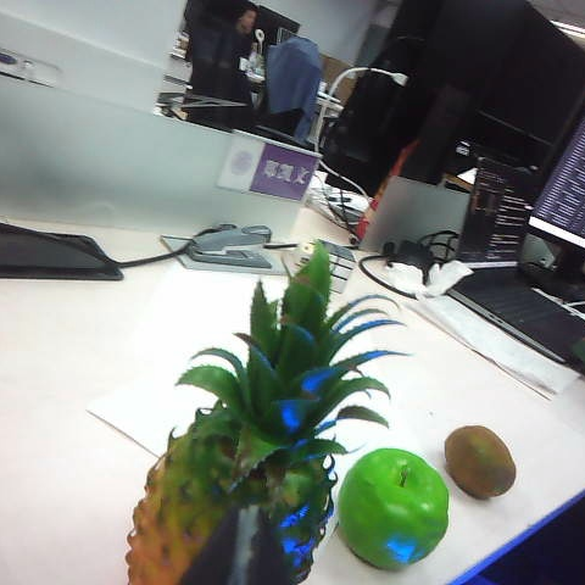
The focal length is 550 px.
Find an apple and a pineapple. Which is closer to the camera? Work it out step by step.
Apple: pixel (391, 506), depth ≈ 37.6 cm
Pineapple: pixel (252, 464), depth ≈ 23.2 cm
Comparison: 23.2 < 37.6
Answer: pineapple
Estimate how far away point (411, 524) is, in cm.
37.4
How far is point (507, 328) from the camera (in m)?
1.002
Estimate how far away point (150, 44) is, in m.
0.803
